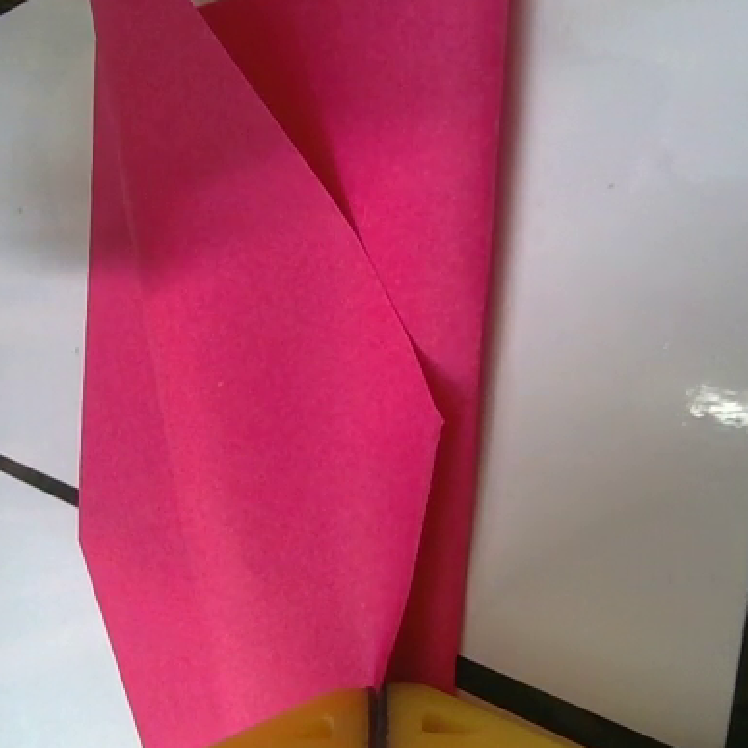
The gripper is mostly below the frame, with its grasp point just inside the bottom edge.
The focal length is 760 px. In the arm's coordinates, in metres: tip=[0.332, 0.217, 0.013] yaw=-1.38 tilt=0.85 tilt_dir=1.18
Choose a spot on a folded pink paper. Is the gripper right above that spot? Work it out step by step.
Folded pink paper: at (268, 405)
Where the gripper would land: (402, 720)
Offset right in the picture ≈ -0.017 m
Offset up in the picture ≈ 0.040 m
Picture right, in the arm's axes = (cos(yaw), sin(yaw)) = (cos(-1.38), sin(-1.38)) = (0.190, -0.982)
Picture up, in the arm's axes = (-sin(yaw), cos(yaw)) = (0.982, 0.190)
Move = offset right · picture right + offset up · picture up = -0.017 · (0.190, -0.982) + 0.040 · (0.982, 0.190) = (0.036, 0.024) m
Goal = tip + move = (0.332, 0.217) + (0.036, 0.024) = (0.368, 0.241) m
Distance to move = √(0.036² + 0.024²) = 0.043 m
Lined up (within 0.02 m)? 0.043 ≥ 0.02, so no
